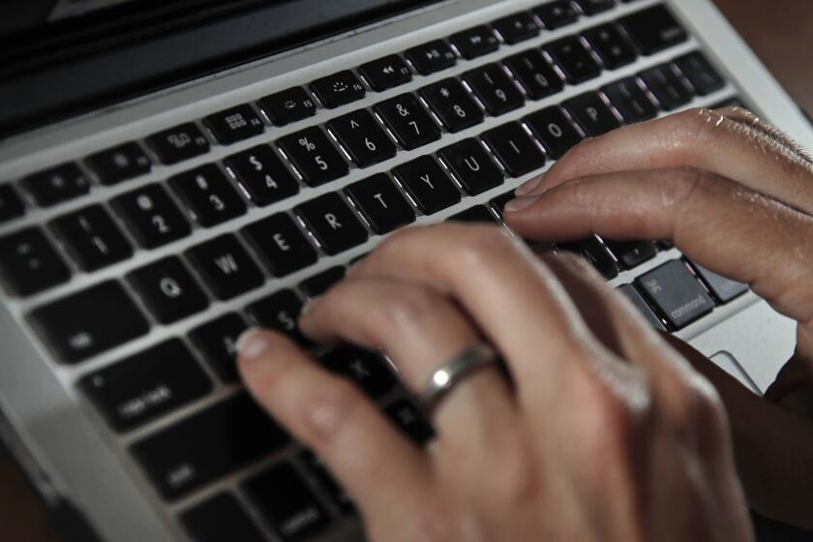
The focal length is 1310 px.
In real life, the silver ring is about 22 mm long.
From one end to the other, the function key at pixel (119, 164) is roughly 17 mm.
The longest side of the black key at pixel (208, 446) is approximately 36 mm.
